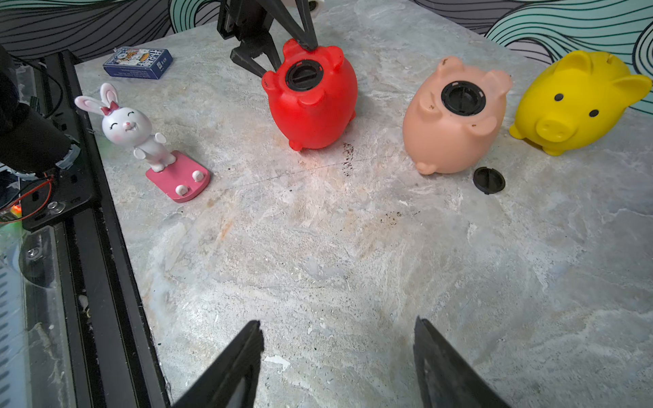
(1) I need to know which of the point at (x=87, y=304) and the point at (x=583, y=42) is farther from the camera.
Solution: The point at (x=583, y=42) is deeper.
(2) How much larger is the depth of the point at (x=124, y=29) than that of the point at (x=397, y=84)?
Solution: The point at (x=124, y=29) is farther by 8.5 cm.
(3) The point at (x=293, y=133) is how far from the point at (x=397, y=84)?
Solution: Roughly 24.2 cm in a straight line.
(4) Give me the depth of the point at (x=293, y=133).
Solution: Its depth is about 27.3 cm.
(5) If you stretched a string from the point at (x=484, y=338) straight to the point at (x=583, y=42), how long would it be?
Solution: Close to 52.9 cm.
